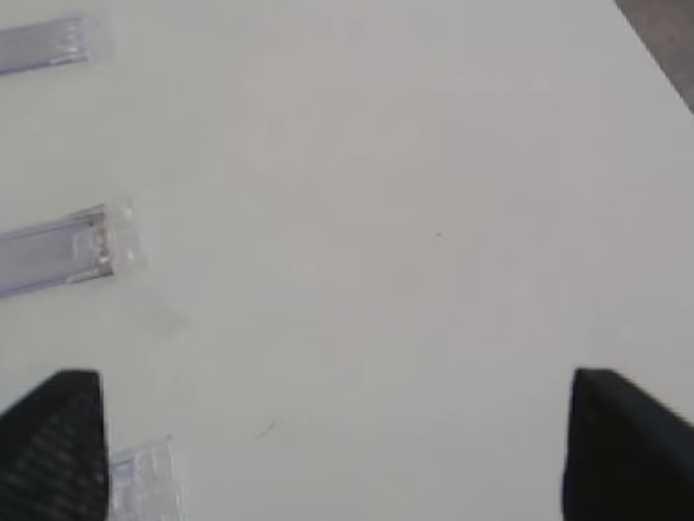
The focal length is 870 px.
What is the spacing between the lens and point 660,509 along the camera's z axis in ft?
0.302

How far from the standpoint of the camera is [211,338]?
1.208 feet

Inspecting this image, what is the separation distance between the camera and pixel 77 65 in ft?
1.561

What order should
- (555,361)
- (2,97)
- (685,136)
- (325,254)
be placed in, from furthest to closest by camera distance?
(2,97), (685,136), (325,254), (555,361)

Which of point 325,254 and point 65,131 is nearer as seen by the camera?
point 325,254

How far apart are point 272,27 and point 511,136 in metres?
0.153

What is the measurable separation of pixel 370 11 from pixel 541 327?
224 millimetres

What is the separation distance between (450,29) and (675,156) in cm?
14.2

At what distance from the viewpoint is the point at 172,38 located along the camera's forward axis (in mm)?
487

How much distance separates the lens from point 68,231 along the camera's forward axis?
1.330ft

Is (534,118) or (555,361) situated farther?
(534,118)

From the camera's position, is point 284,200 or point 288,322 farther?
point 284,200

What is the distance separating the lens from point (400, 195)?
0.412 metres

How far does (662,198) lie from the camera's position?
0.405 m

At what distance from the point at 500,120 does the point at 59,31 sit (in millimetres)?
253

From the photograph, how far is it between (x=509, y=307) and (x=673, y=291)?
0.231ft

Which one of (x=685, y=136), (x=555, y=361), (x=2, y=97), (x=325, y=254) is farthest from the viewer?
(x=2, y=97)

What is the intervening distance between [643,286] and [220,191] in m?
0.197

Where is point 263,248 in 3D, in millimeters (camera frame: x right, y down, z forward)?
(-38, -5, 396)

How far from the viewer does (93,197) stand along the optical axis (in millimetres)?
417

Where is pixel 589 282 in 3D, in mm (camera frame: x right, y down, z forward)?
(105, 10, 379)

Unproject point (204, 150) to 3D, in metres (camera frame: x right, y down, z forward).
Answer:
(-0.071, -0.055, 0.434)

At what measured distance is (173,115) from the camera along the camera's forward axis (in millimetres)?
450
